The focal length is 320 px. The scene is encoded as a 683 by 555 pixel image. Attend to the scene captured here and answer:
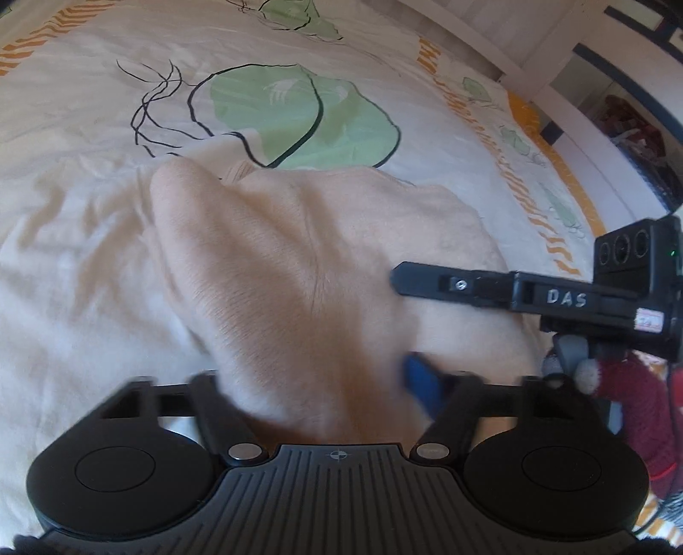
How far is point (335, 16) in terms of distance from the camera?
641mm

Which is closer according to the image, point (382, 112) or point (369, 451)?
point (369, 451)

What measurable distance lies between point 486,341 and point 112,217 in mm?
203

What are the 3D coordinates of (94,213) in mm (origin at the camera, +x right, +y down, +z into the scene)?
(-133, -39, 134)

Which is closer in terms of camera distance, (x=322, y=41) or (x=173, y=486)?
(x=173, y=486)

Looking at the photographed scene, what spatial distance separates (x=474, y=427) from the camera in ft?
0.224

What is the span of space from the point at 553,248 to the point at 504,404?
461 mm

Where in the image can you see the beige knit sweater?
(325, 256)

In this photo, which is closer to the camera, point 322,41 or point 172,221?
point 172,221

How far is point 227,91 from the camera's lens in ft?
0.893

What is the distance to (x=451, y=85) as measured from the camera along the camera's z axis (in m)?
0.820

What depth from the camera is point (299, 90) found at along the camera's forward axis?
329mm

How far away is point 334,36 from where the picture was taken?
58.4 cm

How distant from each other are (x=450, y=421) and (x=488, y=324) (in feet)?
0.274

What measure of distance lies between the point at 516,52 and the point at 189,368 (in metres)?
1.514

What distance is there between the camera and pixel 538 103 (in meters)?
0.929

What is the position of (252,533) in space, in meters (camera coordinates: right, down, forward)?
(-0.014, 0.041, 0.040)

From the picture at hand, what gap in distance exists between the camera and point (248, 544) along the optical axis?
37mm
